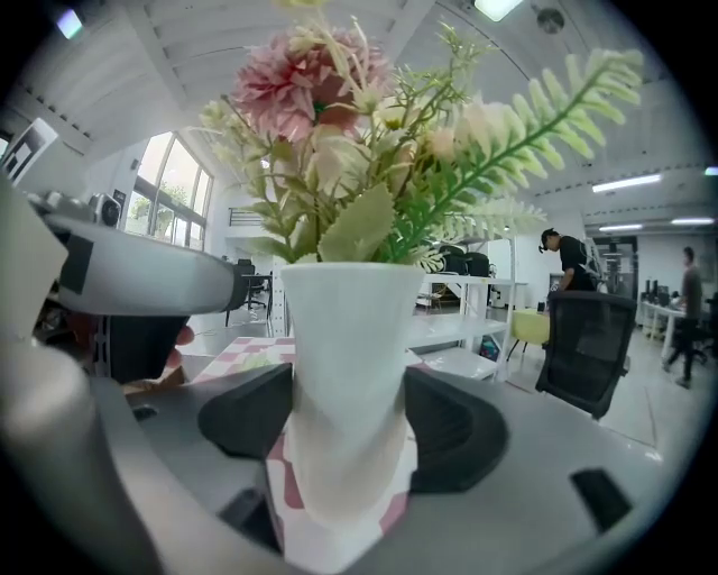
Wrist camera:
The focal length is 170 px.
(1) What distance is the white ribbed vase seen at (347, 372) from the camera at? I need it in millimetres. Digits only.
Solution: 71
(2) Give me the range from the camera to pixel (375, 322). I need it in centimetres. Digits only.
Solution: 6.8
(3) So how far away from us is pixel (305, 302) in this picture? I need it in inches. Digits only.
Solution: 2.8
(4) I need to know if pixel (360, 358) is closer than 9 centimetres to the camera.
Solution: yes
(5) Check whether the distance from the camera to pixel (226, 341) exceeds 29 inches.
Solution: yes
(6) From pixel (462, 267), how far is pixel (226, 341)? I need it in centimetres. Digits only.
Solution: 238.2
